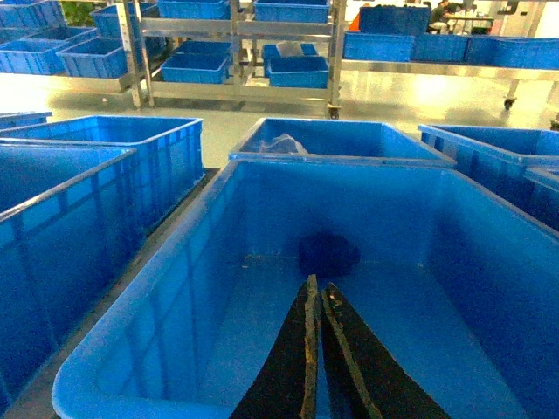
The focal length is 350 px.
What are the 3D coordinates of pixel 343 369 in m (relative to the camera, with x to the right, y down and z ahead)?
(0.012, 0.031, 0.073)

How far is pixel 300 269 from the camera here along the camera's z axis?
0.52 metres

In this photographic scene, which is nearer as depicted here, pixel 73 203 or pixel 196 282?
pixel 196 282

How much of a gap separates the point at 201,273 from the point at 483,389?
29.1 cm

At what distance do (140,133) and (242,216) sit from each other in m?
0.64

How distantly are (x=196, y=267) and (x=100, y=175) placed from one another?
24.5 centimetres

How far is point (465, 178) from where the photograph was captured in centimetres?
45.8

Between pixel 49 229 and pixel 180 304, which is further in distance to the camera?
pixel 49 229

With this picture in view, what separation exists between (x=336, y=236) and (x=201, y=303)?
278mm

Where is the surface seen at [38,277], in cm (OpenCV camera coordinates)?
(-24.2, 5.8, 34.3)

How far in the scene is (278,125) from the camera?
966 millimetres

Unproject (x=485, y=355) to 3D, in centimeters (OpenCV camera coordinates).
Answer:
(21.2, 14.8, 37.6)

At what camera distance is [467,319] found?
0.42m

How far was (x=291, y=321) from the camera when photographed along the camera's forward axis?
3.22 inches

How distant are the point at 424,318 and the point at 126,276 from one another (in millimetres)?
420

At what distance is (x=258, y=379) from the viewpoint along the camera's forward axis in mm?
65

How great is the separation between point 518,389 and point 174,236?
0.34 metres

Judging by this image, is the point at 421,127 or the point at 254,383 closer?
the point at 254,383

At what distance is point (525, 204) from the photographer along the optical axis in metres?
0.52

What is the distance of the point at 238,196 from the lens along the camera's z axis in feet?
1.59

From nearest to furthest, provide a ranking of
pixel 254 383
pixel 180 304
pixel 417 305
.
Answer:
1. pixel 254 383
2. pixel 180 304
3. pixel 417 305

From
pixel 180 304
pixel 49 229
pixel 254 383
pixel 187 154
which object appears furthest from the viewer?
pixel 187 154

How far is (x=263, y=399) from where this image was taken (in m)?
0.06
